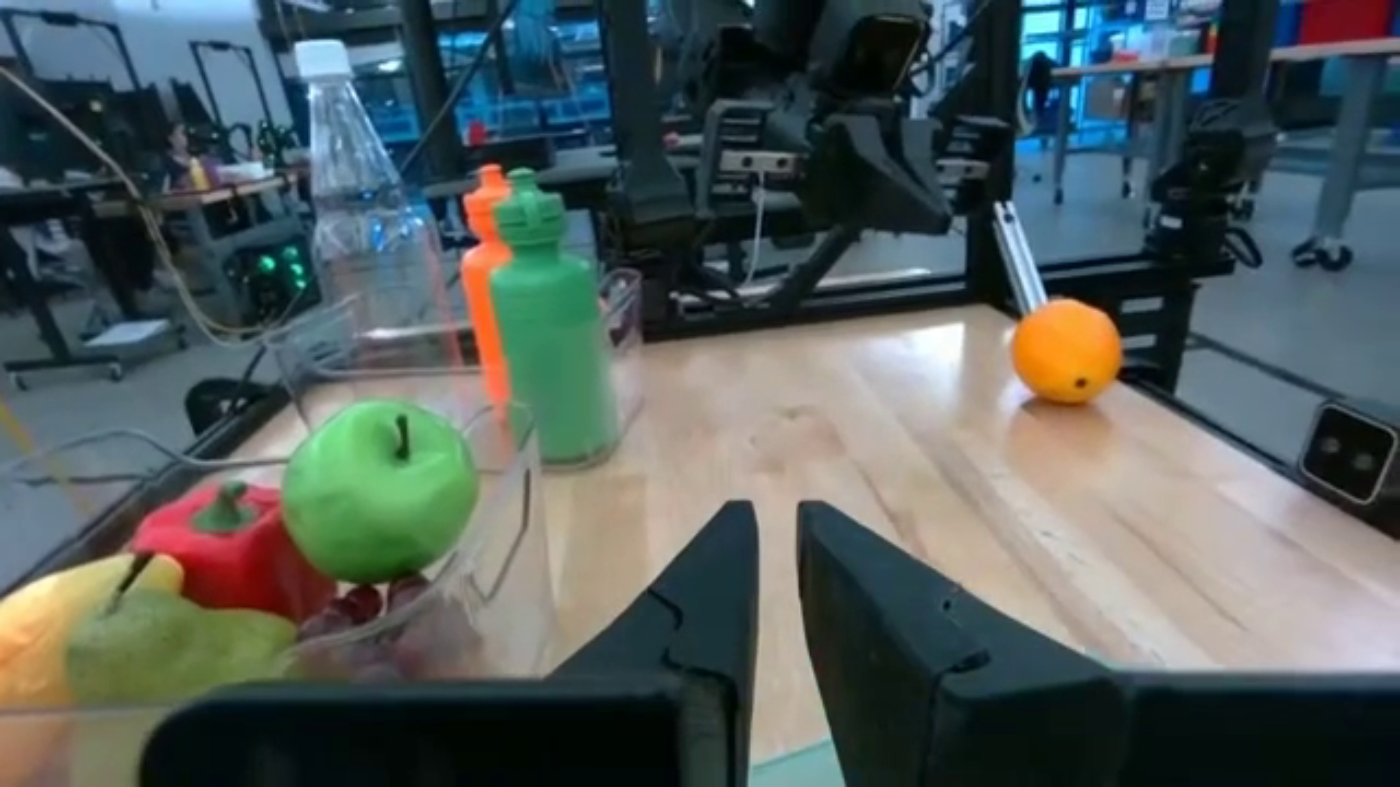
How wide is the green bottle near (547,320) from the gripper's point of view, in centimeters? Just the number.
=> 7
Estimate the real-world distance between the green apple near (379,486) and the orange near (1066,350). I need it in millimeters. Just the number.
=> 459
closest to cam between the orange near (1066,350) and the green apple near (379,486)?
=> green apple
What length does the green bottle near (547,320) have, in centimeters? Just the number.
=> 21
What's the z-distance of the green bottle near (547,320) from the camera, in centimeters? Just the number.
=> 48
